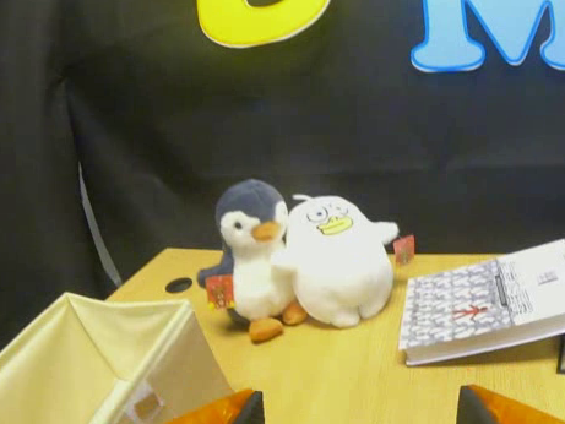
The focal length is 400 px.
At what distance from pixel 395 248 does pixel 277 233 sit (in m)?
0.180

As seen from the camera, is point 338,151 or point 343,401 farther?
point 338,151

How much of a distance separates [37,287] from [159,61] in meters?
0.708

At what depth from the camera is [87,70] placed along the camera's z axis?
890 millimetres

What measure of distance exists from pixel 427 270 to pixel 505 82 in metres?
0.376

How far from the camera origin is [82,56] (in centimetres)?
87.7

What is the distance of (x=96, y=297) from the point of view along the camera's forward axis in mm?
1091

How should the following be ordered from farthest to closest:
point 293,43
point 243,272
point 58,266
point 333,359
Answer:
point 58,266 > point 293,43 > point 243,272 > point 333,359

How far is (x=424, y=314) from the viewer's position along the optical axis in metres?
0.466

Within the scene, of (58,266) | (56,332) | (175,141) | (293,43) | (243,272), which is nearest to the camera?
(56,332)

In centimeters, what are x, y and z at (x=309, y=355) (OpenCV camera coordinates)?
(3.0, 21.4, 49.2)

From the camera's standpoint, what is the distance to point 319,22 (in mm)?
615

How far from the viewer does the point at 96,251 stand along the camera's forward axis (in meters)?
1.099

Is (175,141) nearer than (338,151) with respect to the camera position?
No

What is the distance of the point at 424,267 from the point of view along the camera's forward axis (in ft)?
2.092

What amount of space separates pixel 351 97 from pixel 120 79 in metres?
0.562

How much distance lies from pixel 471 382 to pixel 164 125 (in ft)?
2.638

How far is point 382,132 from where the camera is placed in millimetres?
648

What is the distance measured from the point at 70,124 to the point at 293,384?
954 mm

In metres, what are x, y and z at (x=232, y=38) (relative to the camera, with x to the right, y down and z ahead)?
(-0.109, -0.374, 0.697)

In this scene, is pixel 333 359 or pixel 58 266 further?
pixel 58 266

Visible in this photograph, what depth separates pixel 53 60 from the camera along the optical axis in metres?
0.877

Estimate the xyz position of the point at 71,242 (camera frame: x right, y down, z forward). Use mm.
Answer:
(-598, 83, 1020)
